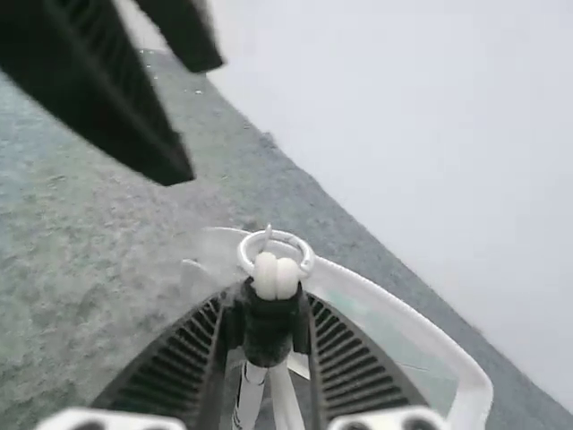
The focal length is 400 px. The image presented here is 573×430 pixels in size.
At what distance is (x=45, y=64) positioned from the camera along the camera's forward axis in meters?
0.07

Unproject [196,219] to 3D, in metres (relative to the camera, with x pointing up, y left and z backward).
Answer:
(-0.005, 0.102, -0.419)

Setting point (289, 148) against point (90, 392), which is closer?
point (90, 392)

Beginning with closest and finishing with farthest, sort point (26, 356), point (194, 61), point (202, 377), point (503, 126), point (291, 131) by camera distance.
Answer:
point (202, 377) < point (194, 61) < point (26, 356) < point (503, 126) < point (291, 131)

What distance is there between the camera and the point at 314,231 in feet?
1.64

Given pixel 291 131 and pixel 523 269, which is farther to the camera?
pixel 291 131

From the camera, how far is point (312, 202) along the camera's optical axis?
544mm

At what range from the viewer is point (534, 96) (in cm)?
40.7

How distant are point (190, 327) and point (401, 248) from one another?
18.41 inches

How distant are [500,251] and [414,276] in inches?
4.31

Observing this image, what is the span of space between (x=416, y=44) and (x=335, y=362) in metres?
0.46

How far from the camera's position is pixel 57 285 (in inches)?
11.69

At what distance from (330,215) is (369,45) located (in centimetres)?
22.1

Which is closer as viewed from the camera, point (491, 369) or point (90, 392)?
point (90, 392)

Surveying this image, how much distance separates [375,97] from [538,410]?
0.40 metres

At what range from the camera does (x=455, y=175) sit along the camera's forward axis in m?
0.48

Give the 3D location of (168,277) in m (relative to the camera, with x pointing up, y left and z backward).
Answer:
(-0.053, 0.108, -0.347)

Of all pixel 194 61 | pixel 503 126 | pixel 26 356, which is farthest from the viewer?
pixel 503 126

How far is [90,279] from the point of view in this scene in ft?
1.02

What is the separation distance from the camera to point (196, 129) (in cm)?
55.2

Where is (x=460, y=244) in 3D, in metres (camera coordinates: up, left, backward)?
(-0.035, -0.201, -0.490)

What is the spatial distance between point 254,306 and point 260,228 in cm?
33.8

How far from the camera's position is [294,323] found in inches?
4.66
